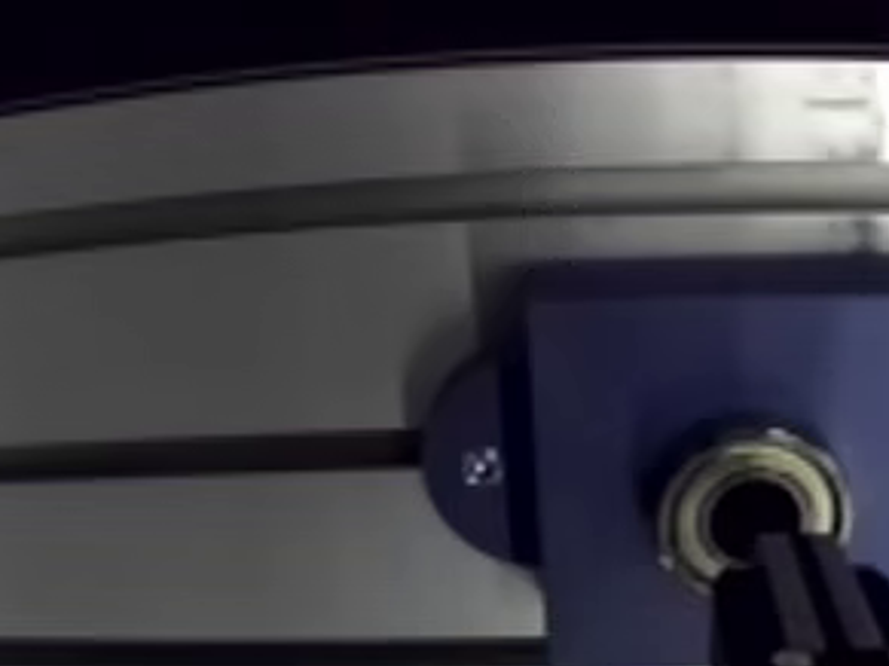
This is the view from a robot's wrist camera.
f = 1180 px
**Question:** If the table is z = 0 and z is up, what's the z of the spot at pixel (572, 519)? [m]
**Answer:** 0.025 meters.

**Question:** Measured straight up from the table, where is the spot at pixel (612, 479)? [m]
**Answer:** 0.024 meters.

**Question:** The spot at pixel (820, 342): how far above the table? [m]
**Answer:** 0.024 meters.

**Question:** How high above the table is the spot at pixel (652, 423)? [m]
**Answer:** 0.024 meters.

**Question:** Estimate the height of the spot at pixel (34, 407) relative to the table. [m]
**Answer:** 0.000 meters.

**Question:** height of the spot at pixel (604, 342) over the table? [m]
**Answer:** 0.023 meters.

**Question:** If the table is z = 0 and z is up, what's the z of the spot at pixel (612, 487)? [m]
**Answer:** 0.024 meters.

